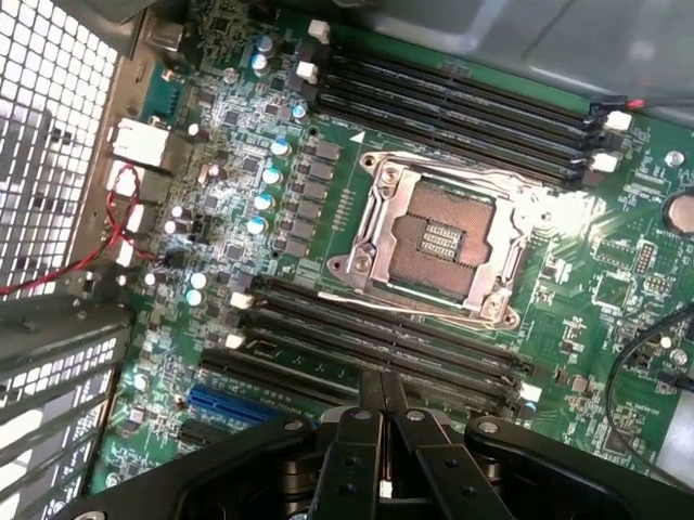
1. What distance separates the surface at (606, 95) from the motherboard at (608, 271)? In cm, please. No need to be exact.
Approx. 9 centimetres
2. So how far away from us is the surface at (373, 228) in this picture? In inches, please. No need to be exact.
Approx. 9 inches
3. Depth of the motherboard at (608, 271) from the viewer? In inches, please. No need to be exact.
Approx. 9 inches
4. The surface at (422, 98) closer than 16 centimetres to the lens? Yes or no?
No
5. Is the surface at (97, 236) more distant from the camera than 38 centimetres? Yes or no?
No
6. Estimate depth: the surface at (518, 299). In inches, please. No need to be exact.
Approx. 9 inches
